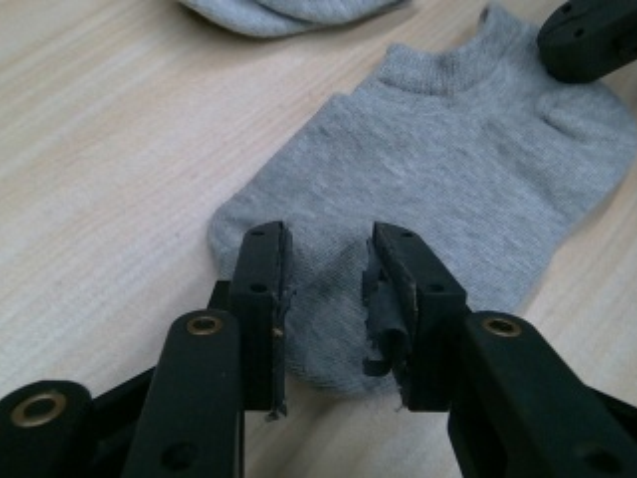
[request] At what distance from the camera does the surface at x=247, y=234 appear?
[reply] Approximately 92 millimetres.
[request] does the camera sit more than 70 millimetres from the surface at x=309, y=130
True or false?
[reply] True.
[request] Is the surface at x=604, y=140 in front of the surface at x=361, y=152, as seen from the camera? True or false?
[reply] False.
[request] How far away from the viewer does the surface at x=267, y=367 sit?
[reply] Approximately 72 millimetres.
